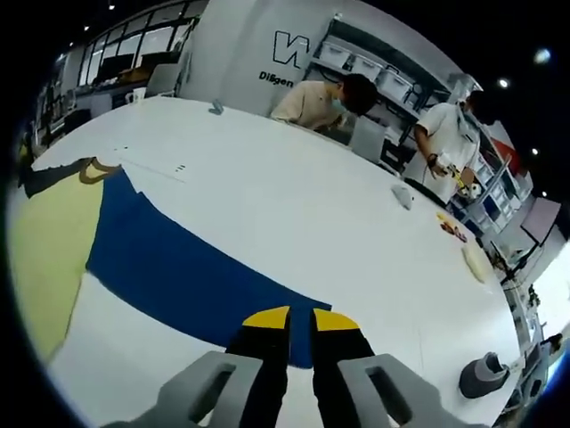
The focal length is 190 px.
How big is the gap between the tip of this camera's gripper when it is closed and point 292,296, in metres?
0.09

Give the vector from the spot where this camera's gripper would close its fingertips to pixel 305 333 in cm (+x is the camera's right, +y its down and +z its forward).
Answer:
(0.2, 6.7, 5.8)

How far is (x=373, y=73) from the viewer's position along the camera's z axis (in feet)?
4.21

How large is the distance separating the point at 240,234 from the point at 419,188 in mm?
1148

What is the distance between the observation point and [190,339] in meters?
0.14

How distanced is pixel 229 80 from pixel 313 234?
229.6 cm

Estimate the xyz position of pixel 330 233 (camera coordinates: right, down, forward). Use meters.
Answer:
(0.065, 0.017, 0.329)

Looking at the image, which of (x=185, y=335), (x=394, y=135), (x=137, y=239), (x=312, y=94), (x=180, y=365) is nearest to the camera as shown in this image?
(x=180, y=365)

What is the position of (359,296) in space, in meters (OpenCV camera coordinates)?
(0.097, 0.109, 0.254)

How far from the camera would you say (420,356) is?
205 millimetres

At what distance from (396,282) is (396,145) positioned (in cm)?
215.6

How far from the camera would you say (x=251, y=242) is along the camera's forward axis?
0.25 meters

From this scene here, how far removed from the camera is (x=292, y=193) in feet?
1.19

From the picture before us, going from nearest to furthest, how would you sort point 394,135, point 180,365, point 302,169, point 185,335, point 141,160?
point 180,365, point 185,335, point 141,160, point 302,169, point 394,135

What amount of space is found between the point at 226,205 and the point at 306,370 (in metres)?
0.25

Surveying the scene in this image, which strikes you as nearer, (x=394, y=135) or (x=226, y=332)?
(x=226, y=332)

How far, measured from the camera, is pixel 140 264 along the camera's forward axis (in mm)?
154

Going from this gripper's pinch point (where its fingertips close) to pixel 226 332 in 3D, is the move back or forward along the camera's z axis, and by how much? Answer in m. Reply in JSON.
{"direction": "forward", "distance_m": 0.028}

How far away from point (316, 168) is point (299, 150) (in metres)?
0.10

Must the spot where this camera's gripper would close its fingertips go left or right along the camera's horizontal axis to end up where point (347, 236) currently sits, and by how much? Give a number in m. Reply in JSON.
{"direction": "right", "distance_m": 0.088}

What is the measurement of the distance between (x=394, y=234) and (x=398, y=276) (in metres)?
0.14

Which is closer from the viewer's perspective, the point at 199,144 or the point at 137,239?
the point at 137,239

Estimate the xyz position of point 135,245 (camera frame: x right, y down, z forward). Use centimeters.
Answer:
(-18.9, 2.7, 16.4)

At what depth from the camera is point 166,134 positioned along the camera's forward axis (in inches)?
13.62

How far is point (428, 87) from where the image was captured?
60.28 inches

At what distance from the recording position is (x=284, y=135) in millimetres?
588
